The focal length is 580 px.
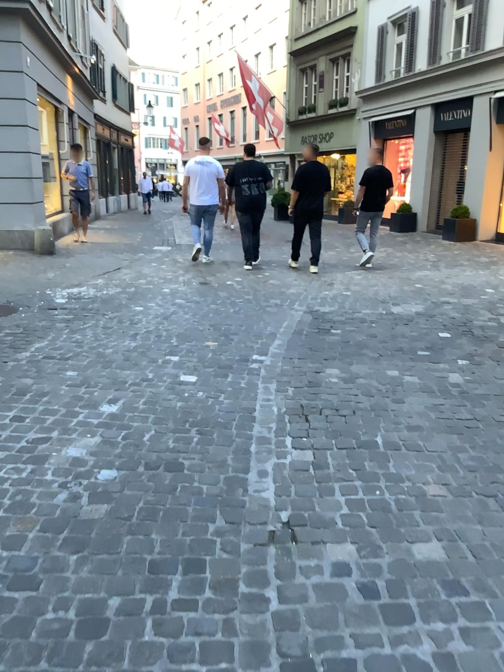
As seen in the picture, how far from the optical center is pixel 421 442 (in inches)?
112

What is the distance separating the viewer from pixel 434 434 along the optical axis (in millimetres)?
2947

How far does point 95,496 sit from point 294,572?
2.85ft

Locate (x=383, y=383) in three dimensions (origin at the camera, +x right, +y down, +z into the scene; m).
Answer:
(0.84, 0.30, 3.70)

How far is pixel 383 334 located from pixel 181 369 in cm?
181

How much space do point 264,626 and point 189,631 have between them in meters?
0.22

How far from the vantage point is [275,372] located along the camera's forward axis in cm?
392

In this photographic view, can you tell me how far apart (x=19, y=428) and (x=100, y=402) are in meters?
0.50

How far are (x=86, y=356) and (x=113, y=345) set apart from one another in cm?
31

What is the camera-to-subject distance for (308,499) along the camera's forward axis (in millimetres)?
2358

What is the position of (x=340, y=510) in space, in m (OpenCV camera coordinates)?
(0.35, 0.68, 2.27)

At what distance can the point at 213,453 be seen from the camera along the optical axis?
9.01ft

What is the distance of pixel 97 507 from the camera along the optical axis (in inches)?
87.7

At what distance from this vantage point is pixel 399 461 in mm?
2662

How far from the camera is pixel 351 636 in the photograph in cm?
163

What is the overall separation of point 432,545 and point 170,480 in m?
1.08

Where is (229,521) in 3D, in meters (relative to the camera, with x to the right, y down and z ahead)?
(-0.08, 0.70, 2.20)

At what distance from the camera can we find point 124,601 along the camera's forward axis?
5.75 ft

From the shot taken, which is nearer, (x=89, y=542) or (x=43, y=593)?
(x=43, y=593)

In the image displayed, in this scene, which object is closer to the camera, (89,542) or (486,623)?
(486,623)
